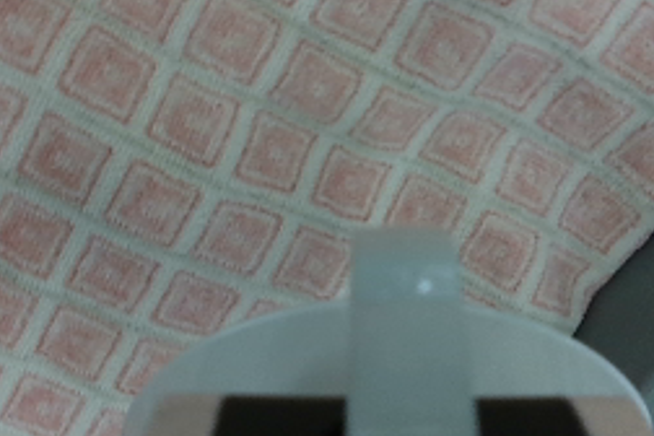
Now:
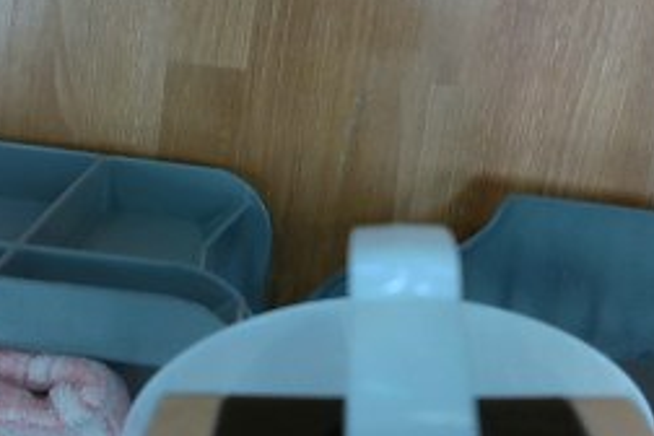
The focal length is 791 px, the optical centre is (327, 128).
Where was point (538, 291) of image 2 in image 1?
out of view
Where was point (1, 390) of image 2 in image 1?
out of view
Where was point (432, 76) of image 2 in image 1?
out of view
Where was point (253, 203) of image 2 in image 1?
out of view
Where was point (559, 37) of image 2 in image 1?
out of view
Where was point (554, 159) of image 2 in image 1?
out of view
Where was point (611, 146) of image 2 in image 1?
out of view
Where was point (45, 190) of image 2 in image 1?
out of view
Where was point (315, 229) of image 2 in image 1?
out of view
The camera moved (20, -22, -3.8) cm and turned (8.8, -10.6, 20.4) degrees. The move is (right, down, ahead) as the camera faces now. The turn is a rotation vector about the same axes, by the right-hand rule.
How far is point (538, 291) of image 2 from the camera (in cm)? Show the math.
Same point in image 1: out of view, so can't triangulate
Depth by eye: about 27.0 cm
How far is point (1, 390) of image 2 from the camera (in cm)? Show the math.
Same point in image 1: out of view, so can't triangulate
Depth by eye: about 15.6 cm
